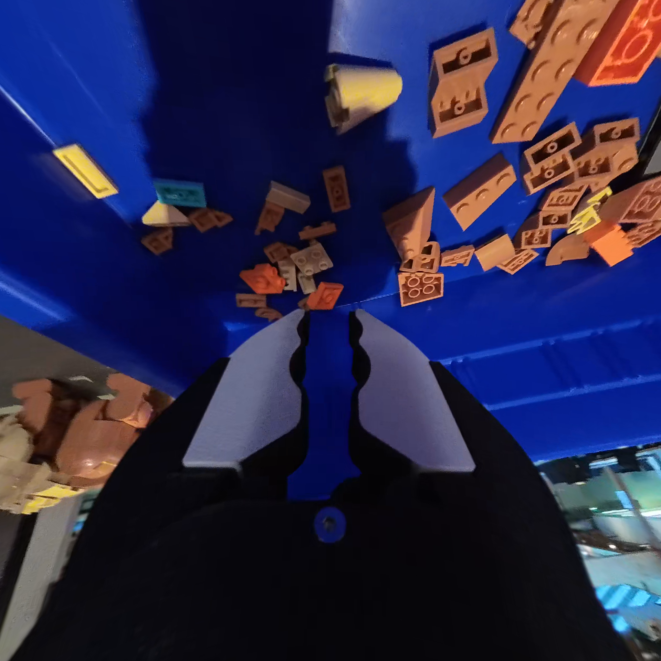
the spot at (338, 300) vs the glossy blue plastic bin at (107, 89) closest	glossy blue plastic bin at (107, 89)
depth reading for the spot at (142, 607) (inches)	1.6
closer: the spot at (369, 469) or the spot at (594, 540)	spot at (369, 469)
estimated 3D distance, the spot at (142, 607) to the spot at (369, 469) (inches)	2.0
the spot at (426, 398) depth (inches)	3.2
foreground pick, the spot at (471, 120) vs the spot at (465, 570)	spot at (465, 570)
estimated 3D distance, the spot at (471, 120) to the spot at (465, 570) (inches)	4.7
